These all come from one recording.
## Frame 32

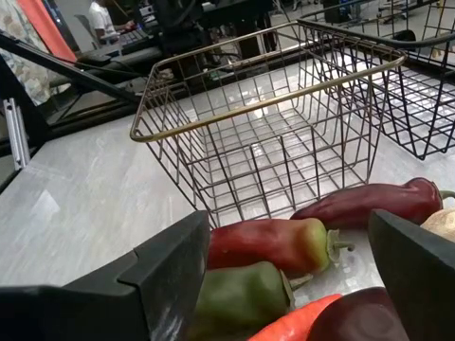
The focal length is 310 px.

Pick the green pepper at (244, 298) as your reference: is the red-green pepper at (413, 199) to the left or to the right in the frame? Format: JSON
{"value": "right"}
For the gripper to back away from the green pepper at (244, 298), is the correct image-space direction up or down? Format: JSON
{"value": "up"}
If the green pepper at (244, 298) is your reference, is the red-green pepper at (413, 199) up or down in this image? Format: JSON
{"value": "up"}
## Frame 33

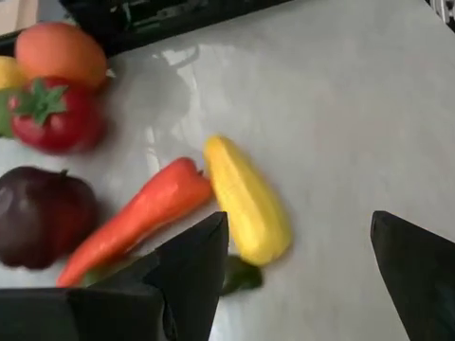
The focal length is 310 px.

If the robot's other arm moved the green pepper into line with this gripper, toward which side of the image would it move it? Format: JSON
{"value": "right"}
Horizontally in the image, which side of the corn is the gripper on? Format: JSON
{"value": "right"}
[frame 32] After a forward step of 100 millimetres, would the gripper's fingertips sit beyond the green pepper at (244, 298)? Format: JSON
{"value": true}
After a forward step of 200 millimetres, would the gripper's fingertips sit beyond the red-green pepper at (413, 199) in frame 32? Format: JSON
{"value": true}
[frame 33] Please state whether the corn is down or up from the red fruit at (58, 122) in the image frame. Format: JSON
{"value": "down"}
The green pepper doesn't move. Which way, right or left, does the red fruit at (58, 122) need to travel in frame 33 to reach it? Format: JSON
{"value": "right"}
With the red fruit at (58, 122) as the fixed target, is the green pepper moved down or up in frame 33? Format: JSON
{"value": "up"}
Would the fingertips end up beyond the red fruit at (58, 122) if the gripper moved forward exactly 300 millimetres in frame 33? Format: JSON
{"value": true}
